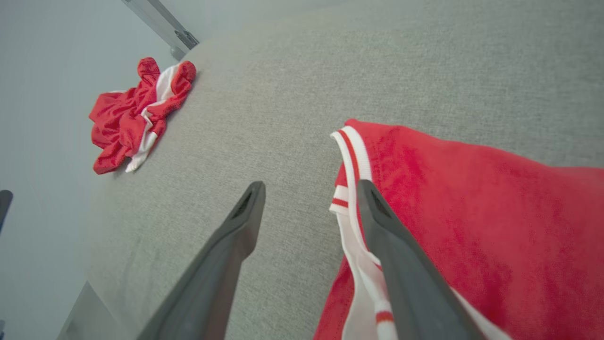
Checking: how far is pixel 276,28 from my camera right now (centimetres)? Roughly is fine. About 35cm from the camera.
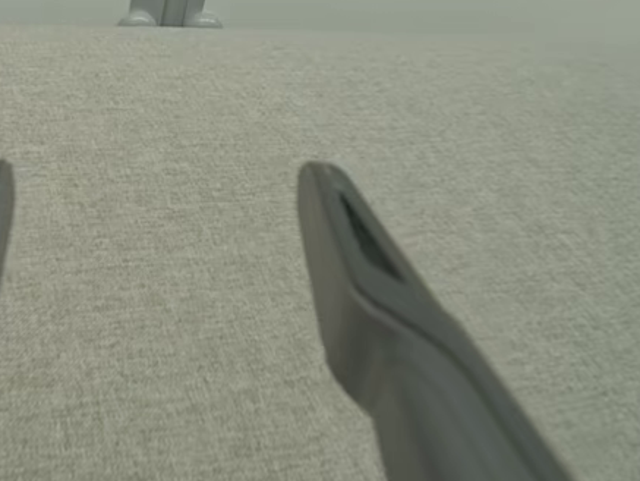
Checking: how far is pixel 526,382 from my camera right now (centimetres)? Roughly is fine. About 22cm from the camera.
